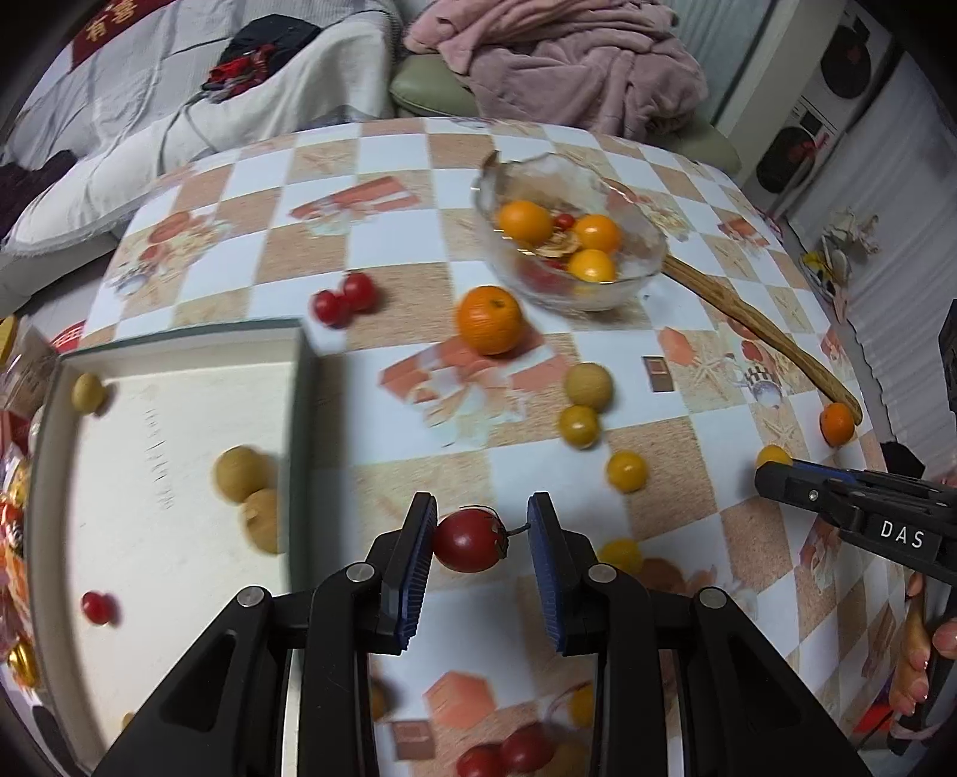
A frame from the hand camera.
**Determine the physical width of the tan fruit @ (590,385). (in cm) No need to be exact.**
3

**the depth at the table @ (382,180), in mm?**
259

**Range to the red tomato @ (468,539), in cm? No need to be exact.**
10

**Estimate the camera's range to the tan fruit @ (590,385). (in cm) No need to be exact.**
18

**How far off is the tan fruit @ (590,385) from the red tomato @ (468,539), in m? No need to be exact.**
0.11

